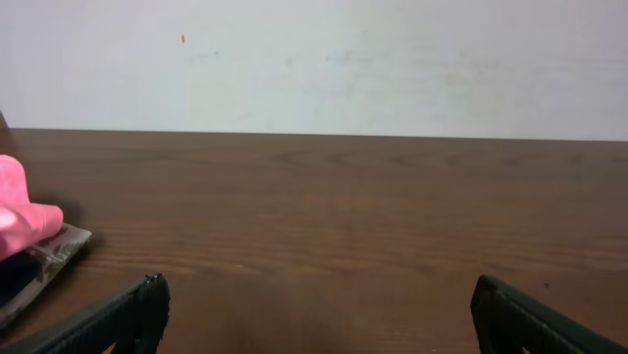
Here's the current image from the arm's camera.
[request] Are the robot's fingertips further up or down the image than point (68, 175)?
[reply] Down
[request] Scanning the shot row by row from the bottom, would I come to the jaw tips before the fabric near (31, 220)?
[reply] Yes
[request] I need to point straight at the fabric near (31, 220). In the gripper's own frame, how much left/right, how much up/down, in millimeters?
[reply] Left 206 mm and down 57 mm
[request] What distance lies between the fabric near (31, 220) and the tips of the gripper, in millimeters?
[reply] Around 246 mm
